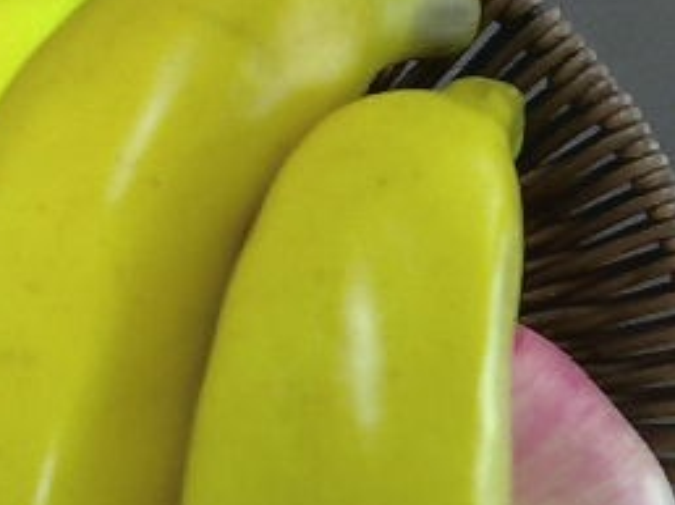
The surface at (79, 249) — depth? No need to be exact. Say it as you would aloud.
Thirteen centimetres.
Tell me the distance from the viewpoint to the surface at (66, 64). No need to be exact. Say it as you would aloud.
Fifteen centimetres.
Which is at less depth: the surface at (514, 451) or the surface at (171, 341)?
The surface at (171, 341).
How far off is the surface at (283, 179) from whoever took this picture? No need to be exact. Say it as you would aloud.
Thirteen centimetres.
